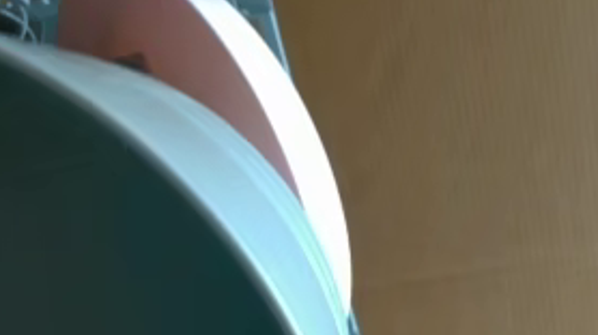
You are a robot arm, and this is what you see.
- pixel (295, 3) distance from lens: 64.5 cm.
- range offset pixel (386, 198) behind pixel (241, 71): 45.8 cm.
- est. distance pixel (386, 198) to pixel (295, 3): 20.2 cm.
- pixel (396, 155) camera depth: 66.1 cm.
